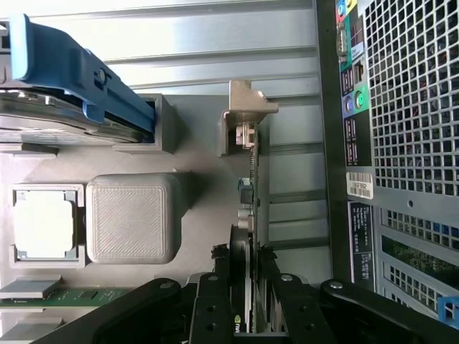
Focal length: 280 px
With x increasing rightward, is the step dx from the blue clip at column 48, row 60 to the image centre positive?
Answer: yes
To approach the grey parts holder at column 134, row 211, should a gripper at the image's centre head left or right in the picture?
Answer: left
